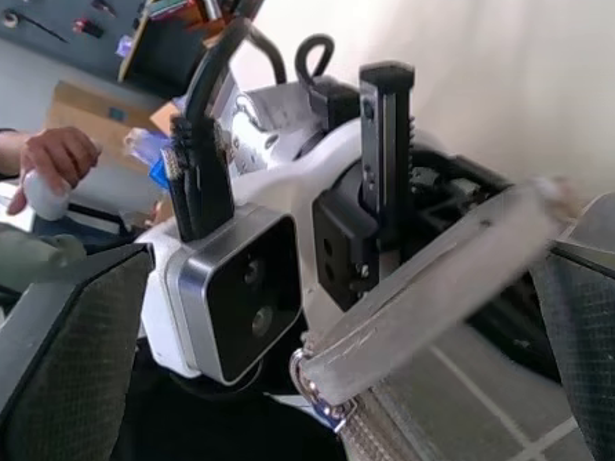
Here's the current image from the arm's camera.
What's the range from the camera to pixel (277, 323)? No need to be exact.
0.16 metres
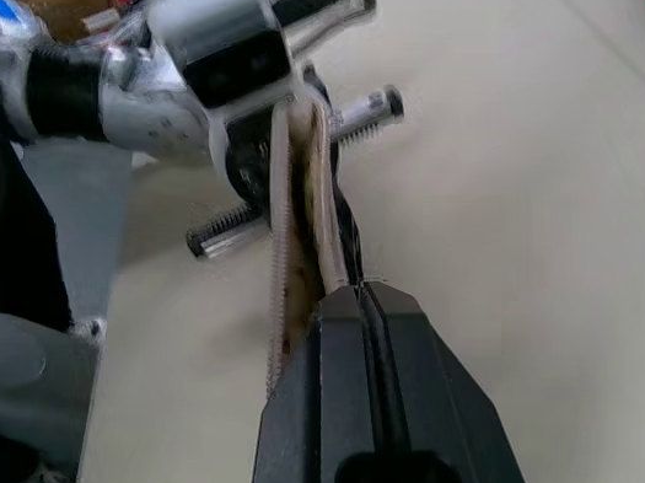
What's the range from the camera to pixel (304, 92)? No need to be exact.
0.21 metres
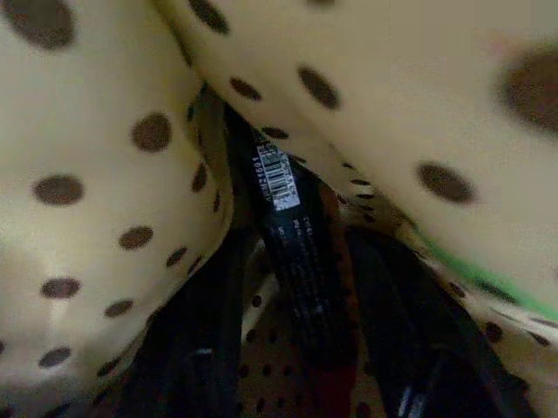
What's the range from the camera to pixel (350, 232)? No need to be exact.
0.10 metres
